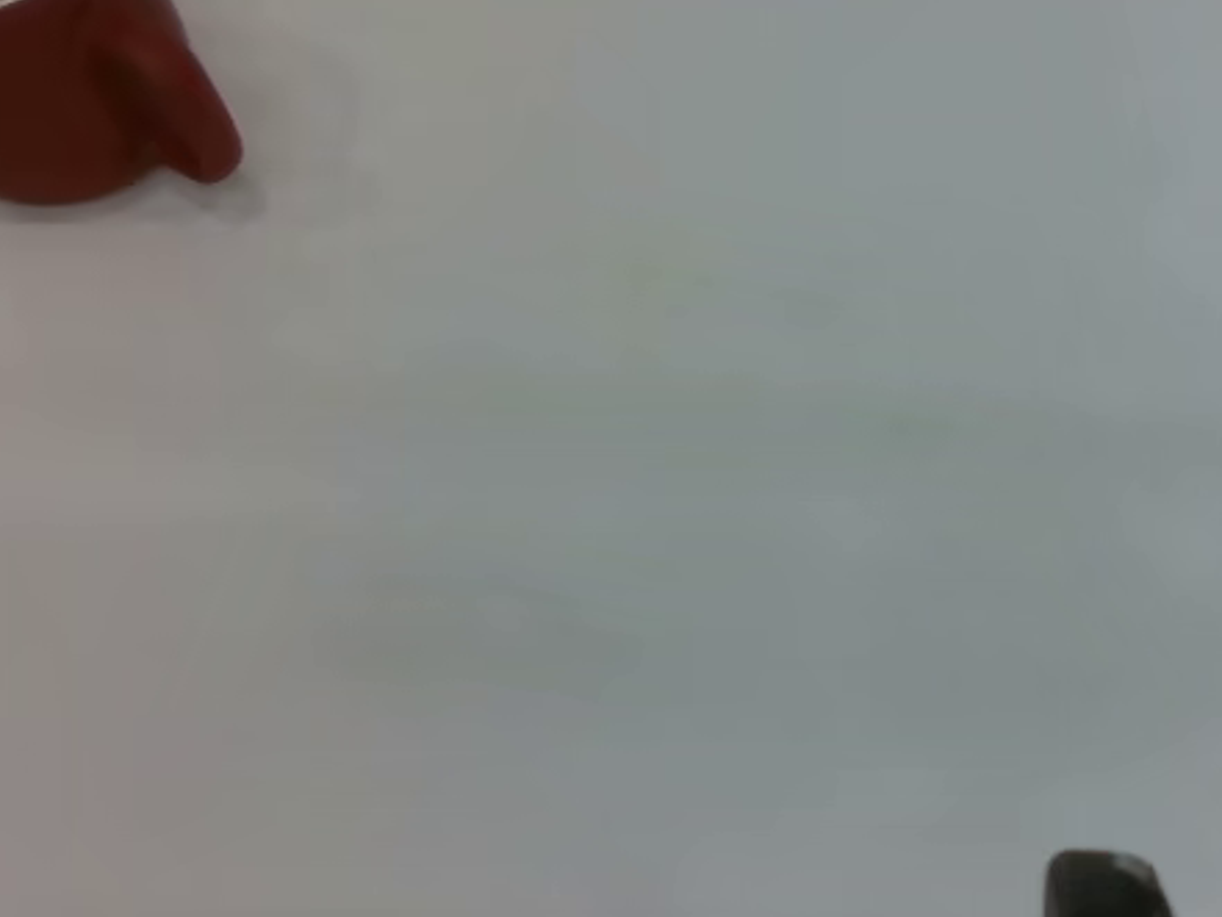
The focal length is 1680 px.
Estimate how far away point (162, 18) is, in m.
0.549
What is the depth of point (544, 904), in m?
0.464
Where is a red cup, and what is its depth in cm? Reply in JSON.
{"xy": [81, 81], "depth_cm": 52.8}
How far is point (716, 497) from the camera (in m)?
0.529
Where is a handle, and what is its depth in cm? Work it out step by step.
Location: (173, 106)
Edge pixels: (127, 25), (219, 179)
Span in pixels = sqrt((219 - 127)**2 + (179 - 25)**2) = 179 px
True span ~ 5.7 cm
Depth = focal length * true span / span in pixels = 1680 * 5.7 / 179 = 53.5 cm
